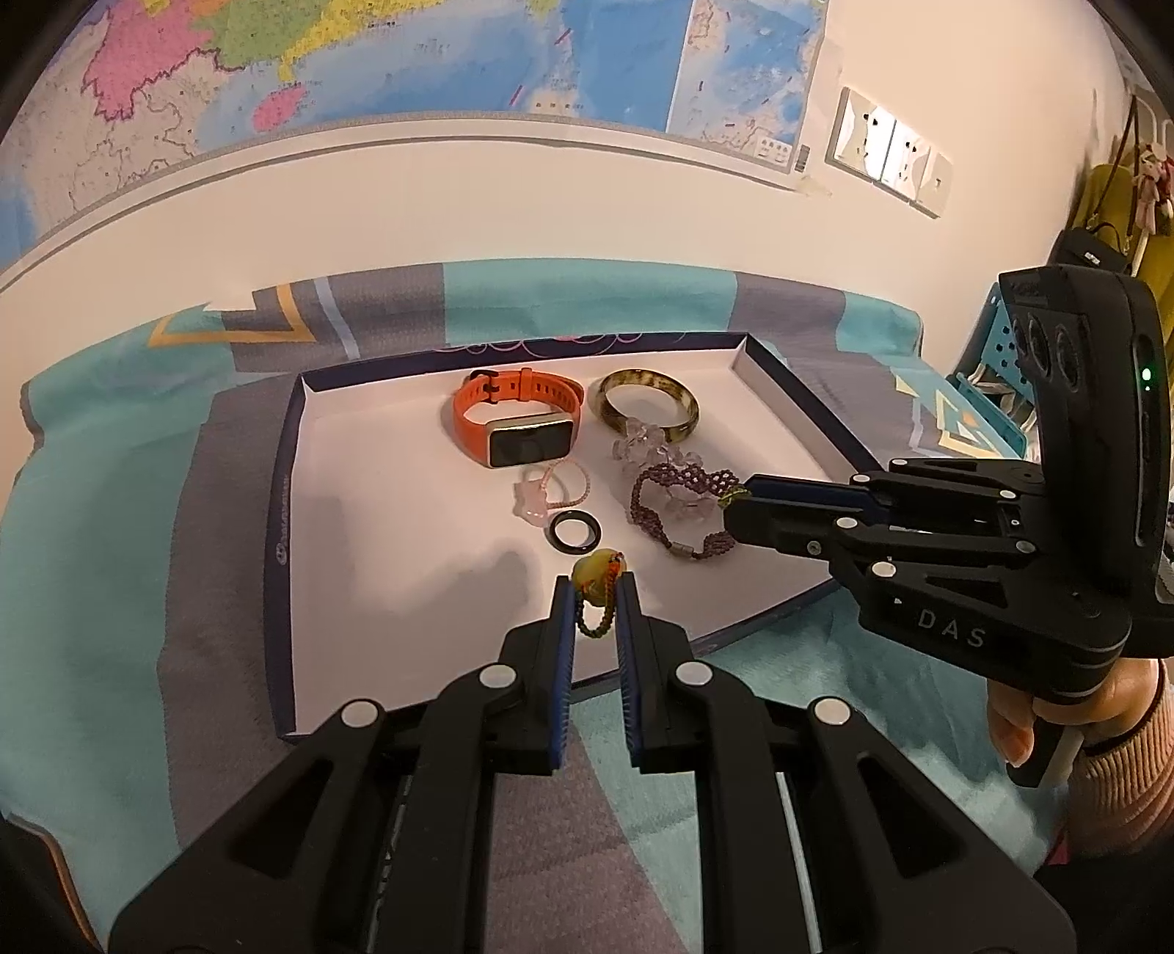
How wide do my fingers need to spread to hold the orange watch?
6.1 cm.
